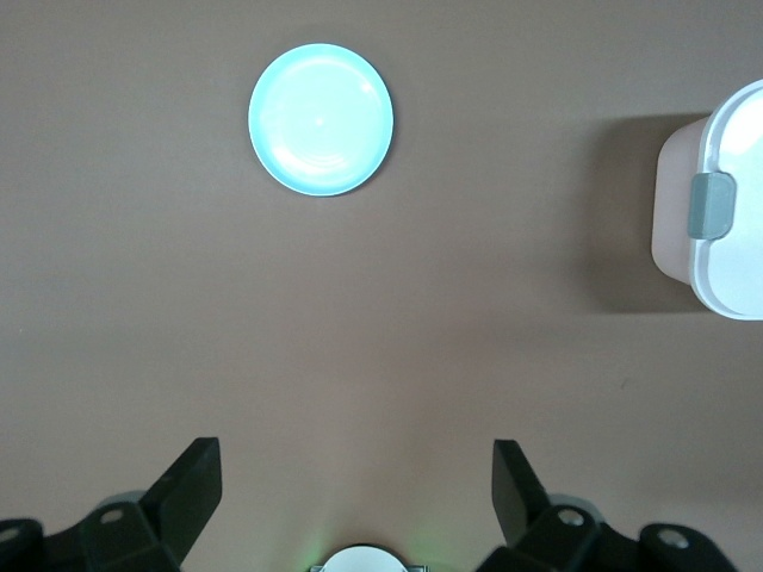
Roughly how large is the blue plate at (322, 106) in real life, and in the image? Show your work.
Real size ≈ 18.6 cm
Opposite edges: (320, 44), (320, 196)
Size in the image = 196 − 44 = 152 px
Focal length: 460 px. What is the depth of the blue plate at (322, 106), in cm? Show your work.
Distance = focal length × real size / size in the image = 460 × 18.6 / 152 = 56.3 cm
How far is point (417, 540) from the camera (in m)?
0.712
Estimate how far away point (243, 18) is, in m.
0.584
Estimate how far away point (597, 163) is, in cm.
59.7
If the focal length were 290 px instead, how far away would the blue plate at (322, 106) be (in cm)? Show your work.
Distance = focal length × real size / size in the image = 290 × 18.6 / 152 = 35.5 cm
